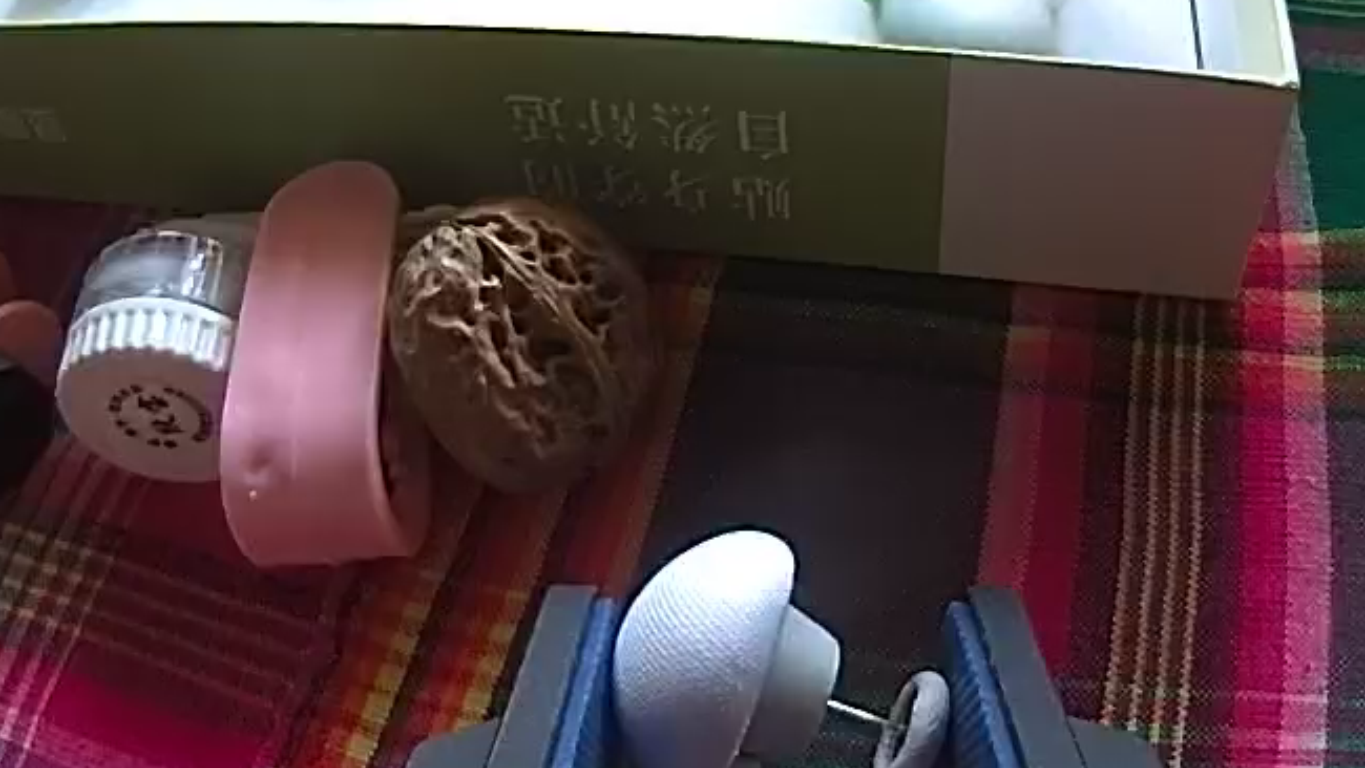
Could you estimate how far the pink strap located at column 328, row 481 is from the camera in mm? 124 mm
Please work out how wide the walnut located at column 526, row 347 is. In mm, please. 27 mm
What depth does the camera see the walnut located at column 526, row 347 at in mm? 128 mm
